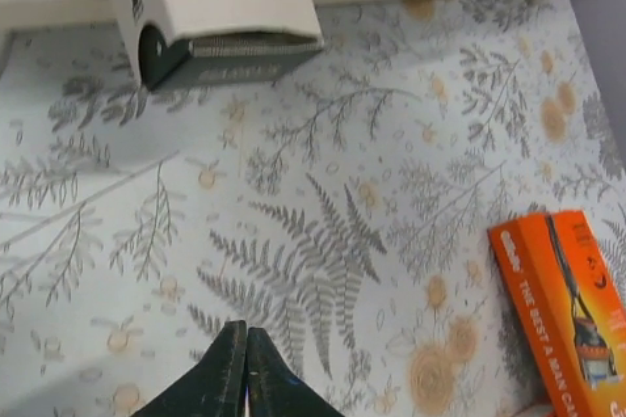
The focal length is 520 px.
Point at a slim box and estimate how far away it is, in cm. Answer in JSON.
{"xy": [204, 20], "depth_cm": 13.7}
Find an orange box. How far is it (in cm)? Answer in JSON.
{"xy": [604, 394], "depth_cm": 34.4}
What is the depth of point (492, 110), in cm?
39.5
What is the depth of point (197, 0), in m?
0.14
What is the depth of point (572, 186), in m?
0.45
